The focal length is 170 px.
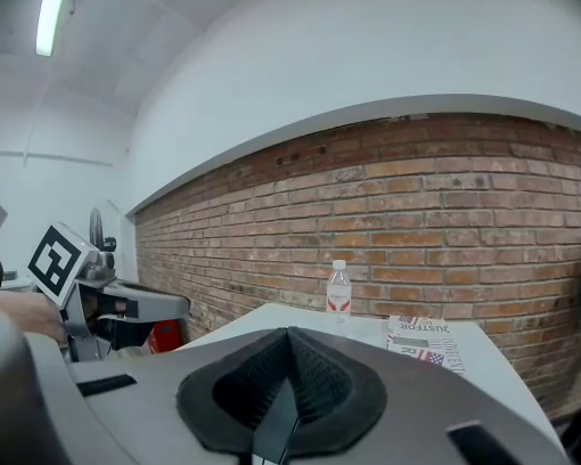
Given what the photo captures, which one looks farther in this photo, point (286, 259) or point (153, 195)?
point (153, 195)

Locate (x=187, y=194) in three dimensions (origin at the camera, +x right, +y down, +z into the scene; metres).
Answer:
(-0.737, -0.282, 1.120)

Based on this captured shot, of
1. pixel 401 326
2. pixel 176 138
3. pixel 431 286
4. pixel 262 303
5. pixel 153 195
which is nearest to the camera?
pixel 401 326

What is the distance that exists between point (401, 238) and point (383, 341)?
12.50 inches

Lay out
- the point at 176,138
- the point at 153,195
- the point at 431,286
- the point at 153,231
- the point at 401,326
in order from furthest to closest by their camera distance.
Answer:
the point at 153,231 > the point at 153,195 > the point at 176,138 > the point at 431,286 > the point at 401,326

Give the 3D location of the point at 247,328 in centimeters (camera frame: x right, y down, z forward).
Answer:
(-14.0, 31.4, 50.5)

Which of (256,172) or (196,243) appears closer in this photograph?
(256,172)

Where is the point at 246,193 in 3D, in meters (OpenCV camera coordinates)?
(-0.215, -0.196, 0.829)

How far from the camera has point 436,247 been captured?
1.468ft

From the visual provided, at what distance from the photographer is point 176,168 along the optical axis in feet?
3.077

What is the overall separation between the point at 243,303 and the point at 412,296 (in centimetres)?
75.5

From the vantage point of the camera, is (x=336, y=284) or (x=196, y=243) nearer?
(x=336, y=284)

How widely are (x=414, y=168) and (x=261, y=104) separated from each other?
2.025ft

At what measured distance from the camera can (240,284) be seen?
2.750 ft

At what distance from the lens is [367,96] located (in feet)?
1.394

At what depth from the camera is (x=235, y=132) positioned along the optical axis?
2.221 feet

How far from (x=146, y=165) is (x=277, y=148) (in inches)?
56.25

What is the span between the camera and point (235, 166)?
0.875 m

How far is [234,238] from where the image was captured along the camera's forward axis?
0.866m

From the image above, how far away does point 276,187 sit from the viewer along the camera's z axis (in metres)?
0.743

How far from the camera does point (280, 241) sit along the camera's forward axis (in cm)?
72.4

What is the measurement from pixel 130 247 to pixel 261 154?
7.724 feet

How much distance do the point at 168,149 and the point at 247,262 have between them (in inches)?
40.54
